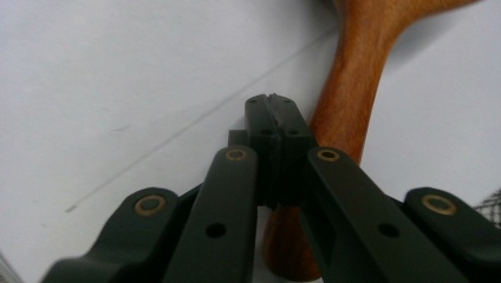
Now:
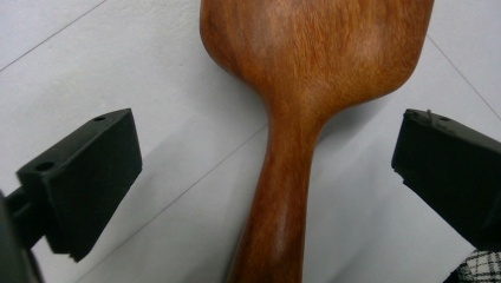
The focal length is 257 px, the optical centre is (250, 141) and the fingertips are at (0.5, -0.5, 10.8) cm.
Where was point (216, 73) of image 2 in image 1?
out of view
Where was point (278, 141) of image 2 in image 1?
[353, 44]
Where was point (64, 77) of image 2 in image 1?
out of view
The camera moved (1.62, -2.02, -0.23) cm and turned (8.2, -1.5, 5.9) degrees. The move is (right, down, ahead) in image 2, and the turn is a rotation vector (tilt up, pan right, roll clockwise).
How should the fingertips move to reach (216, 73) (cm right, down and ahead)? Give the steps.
Same point in image 1: out of view, so can't triangulate
Depth by eye ≈ 11.9 cm
Right of the camera = (x - centre x) · depth / focal length = (216 - 250) · 11.9 / 257 = -1.6 cm
Down from the camera = (y - centre y) · depth / focal length = (73 - 141) · 11.9 / 257 = -3.1 cm
From the fingertips = (right, down, depth) - fingertips = (-1.6, -3.1, 11.9) - (0.5, -0.5, 10.8) = (-2.1, -2.6, 1.1) cm
If I closed now, would that point be between the fingertips? no
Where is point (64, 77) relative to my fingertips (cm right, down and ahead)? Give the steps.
Same point in image 1: out of view, so can't triangulate
Depth by eye ≈ 11.4 cm
Right of the camera ≈ -8.4 cm
Down from the camera ≈ -2.9 cm
From the fingertips = (right, down, depth) - fingertips = (-8.4, -2.9, 11.4) - (0.5, -0.5, 10.8) = (-8.9, -2.4, 0.6) cm
If I closed now, would that point be between the fingertips? no
